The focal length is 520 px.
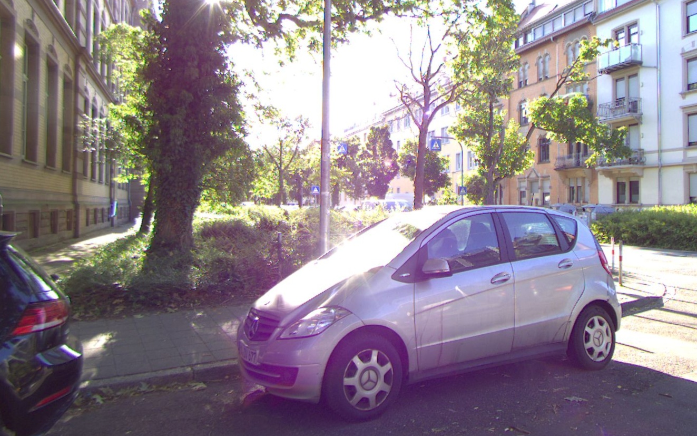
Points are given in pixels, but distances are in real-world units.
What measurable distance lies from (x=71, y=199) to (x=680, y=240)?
2206 centimetres

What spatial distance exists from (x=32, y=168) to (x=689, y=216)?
2156 centimetres

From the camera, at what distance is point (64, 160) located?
18496 millimetres

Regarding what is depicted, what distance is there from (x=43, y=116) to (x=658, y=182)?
1290 inches

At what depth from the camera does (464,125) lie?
1236 inches

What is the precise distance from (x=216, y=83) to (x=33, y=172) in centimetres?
713

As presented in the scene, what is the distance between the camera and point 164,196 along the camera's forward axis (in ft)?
32.5

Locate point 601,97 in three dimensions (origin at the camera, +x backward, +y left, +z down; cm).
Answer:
(-3584, -1828, -831)

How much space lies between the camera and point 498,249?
15.3 feet

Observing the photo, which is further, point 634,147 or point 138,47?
point 634,147

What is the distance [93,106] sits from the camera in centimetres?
2395

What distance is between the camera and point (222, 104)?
10.5m

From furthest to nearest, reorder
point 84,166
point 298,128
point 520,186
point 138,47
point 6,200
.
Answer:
point 520,186 → point 298,128 → point 84,166 → point 6,200 → point 138,47

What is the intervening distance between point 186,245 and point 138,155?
198cm

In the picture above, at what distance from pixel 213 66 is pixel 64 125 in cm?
1104

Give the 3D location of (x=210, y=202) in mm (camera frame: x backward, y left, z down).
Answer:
(-25625, 6633, -762)

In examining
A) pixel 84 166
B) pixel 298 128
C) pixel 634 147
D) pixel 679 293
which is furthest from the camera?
pixel 298 128

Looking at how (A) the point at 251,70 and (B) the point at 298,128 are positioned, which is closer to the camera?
(A) the point at 251,70

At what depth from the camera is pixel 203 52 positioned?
9665 mm

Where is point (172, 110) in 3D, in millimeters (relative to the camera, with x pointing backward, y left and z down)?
(-9195, 3052, -1805)

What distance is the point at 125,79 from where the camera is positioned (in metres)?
18.4

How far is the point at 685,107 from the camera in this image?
2967 cm
